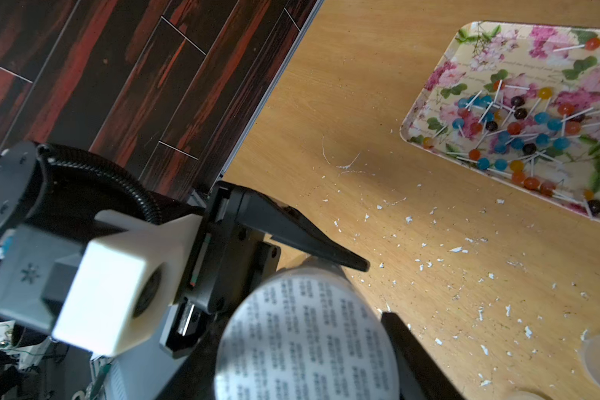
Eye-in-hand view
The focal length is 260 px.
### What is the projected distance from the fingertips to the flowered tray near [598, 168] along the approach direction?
20.9 cm.

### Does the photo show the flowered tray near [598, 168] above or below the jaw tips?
Above.

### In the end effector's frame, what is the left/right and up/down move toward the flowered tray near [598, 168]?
Right by 34.1 cm and down by 2.9 cm.

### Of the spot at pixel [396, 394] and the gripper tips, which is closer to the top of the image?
The gripper tips.

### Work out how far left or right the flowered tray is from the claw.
Right by 34.1 cm.

